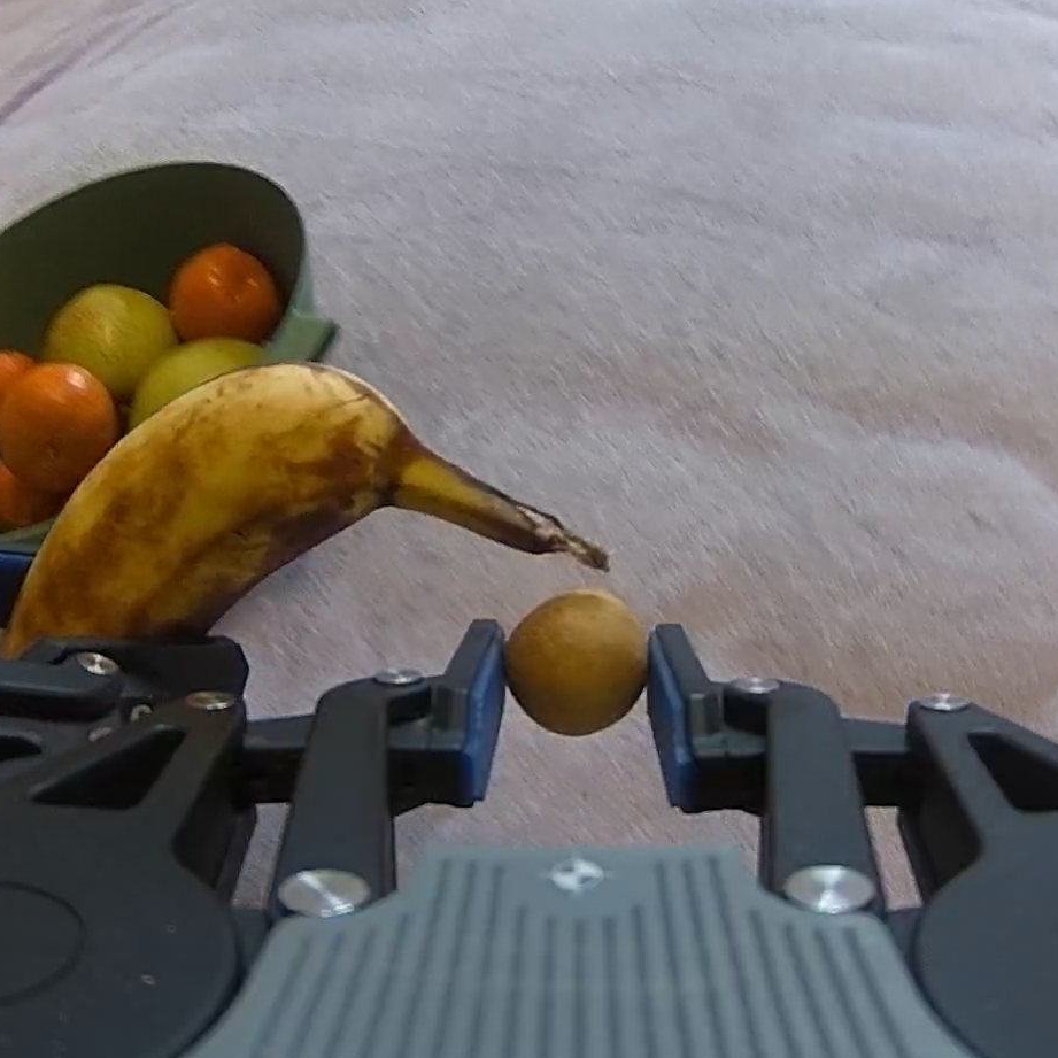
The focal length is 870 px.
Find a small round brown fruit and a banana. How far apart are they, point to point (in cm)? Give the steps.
Small round brown fruit: at (576, 659), depth ≈ 13.3 cm
Banana: at (262, 462), depth ≈ 14.9 cm
Gap in the image plane ≈ 6.4 cm
Depth gap = 14.9 - 13.3 = 1.6 cm
Total distance = sqrt(gap in the image plane^2 + depth gap^2) = sqrt(6.4^2 + 1.6^2) = 6.6 cm
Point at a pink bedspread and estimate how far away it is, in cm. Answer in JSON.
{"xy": [983, 280], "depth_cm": 34.8}
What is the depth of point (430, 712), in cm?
10.2
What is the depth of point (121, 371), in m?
0.299
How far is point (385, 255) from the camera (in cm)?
39.6
